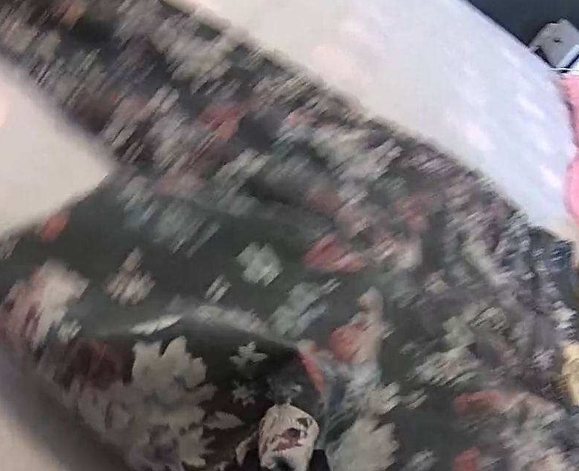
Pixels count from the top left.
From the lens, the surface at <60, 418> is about 0.185 m away.
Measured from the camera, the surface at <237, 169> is 0.297 m away.
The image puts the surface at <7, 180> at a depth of 0.248 m.
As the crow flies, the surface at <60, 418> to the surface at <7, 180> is 0.127 m.
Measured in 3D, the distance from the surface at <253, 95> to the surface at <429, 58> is 0.445 m.
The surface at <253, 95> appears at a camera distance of 0.412 m.
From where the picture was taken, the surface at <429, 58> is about 0.762 m away.
